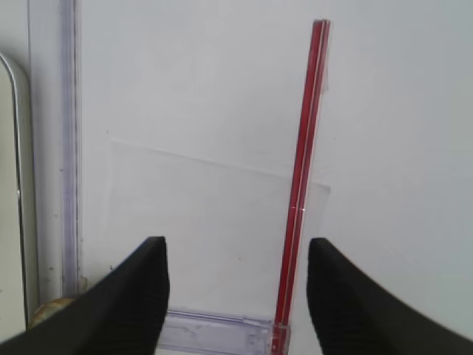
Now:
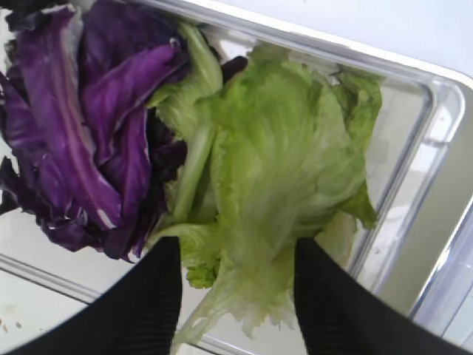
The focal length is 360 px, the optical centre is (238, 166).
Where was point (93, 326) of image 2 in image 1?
on the gripper
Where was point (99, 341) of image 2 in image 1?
on the gripper
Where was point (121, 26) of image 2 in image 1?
out of view
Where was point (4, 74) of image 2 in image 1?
out of view
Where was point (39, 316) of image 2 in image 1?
out of view
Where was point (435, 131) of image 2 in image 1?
out of view
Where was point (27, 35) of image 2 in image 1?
out of view
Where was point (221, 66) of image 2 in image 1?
out of view
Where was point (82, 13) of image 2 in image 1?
out of view
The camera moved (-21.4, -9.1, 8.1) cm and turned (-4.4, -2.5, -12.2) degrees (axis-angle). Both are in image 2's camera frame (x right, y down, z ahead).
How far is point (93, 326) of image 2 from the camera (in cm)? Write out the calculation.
Match in image 1: it moves with the camera, so can't triangulate
Depth ~ 7.0 cm
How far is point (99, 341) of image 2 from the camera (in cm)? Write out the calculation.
Match in image 1: it moves with the camera, so can't triangulate
Depth ~ 6.5 cm
